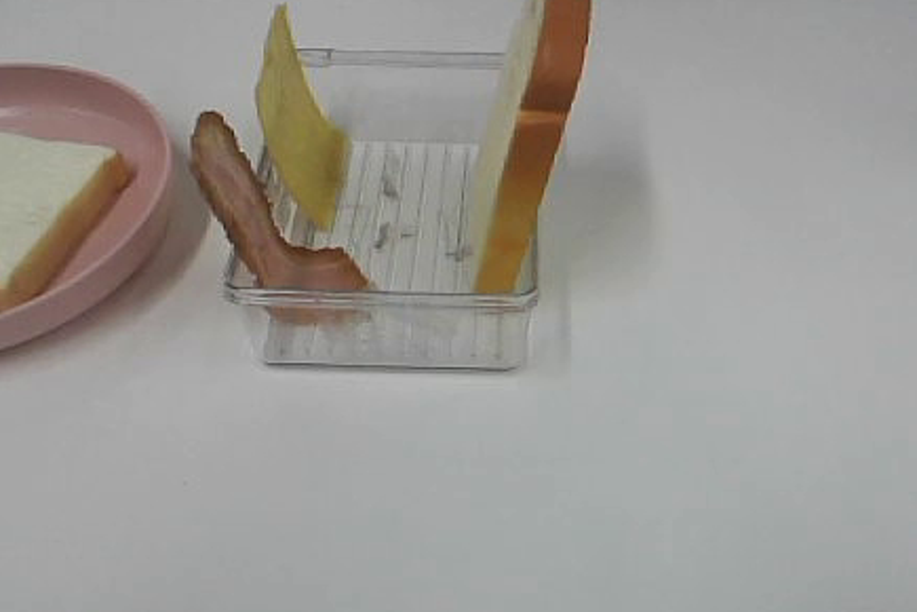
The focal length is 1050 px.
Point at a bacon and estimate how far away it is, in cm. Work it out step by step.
Position in the image: (281, 264)
Endpoints: (190, 144), (322, 289)
Span in pixels = √((322 − 190)² + (289 − 144)²) = 196 px
Real span ≈ 7.9 cm
Distance = focal length × real span / span in pixels = 1050 × 7.9 / 196 = 42.3 cm
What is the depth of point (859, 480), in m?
0.435
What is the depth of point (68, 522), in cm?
42.1
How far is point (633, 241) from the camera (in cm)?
53.1
